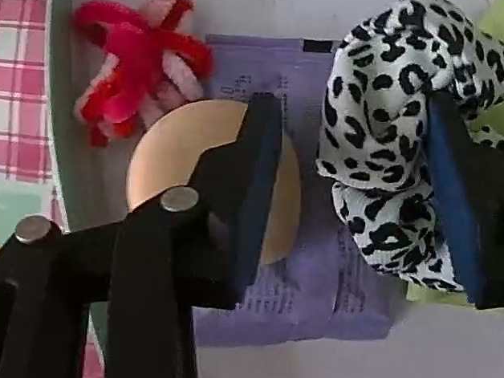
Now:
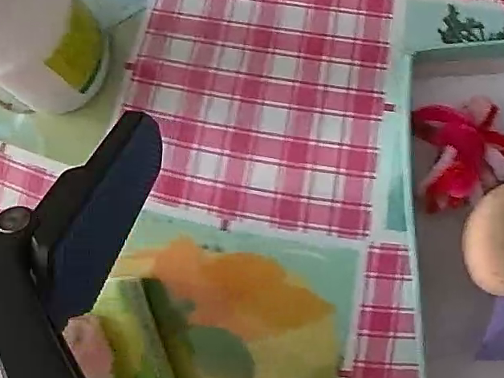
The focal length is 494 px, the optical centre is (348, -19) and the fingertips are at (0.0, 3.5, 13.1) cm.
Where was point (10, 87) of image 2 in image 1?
out of view
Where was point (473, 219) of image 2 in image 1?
[136, 153]
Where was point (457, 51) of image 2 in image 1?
out of view
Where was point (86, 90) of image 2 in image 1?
out of view
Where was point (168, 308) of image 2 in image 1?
out of view
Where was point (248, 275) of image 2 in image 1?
out of view
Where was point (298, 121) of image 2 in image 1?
out of view
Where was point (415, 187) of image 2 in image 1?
[65, 109]
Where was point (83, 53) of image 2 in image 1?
out of view
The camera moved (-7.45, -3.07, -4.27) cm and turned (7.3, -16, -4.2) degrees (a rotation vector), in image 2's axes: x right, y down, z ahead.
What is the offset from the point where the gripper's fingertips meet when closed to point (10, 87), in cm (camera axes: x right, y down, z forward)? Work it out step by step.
Same point in image 1: out of view, so can't triangulate
Depth ≈ 16.7 cm
Right of the camera ≈ -14.1 cm
Down from the camera ≈ 4.4 cm
From the fingertips = (right, down, depth) − fingertips = (-14.1, 4.4, 16.7) − (0.0, 3.5, 13.1) = (-14.1, 0.9, 3.6) cm
If I closed now, would that point be between the fingertips? no
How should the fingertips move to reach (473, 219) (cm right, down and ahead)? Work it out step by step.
Same point in image 1: (136, 153)
Lens distortion: too large to triangulate
Depth ≈ 17.0 cm
Right of the camera ≈ 4.8 cm
Down from the camera ≈ 9.2 cm
From the fingertips = (right, down, depth) − fingertips = (4.8, 9.2, 17.0) − (0.0, 3.5, 13.1) = (4.8, 5.7, 3.9) cm
If I closed now, would that point be between the fingertips? no
